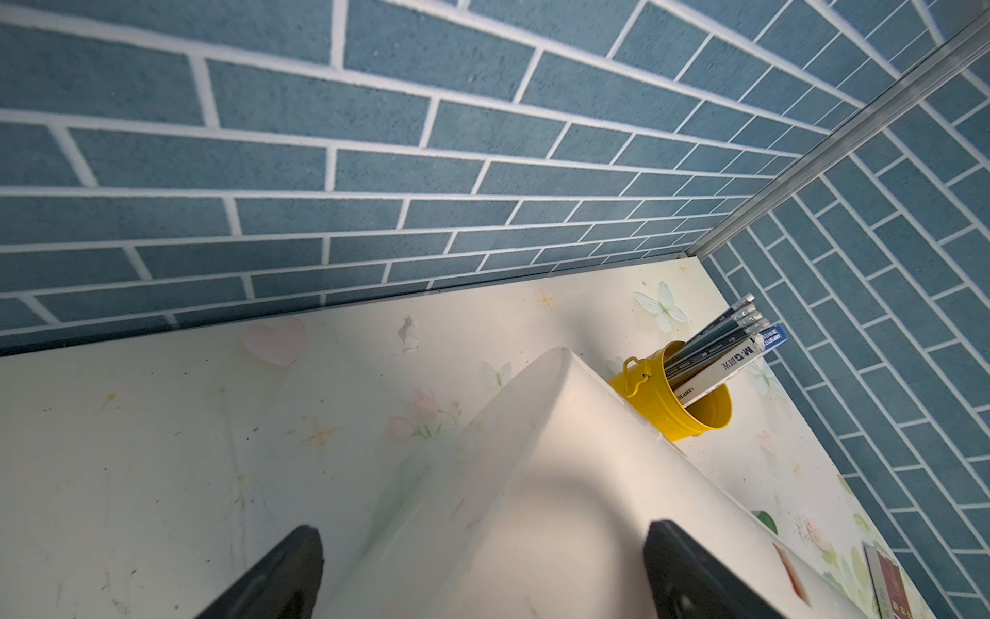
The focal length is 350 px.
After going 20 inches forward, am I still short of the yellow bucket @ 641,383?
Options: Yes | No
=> No
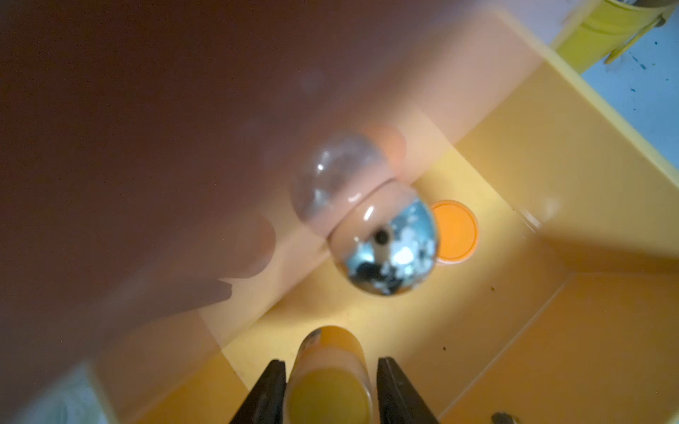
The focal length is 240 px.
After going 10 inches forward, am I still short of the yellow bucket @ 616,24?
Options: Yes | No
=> No
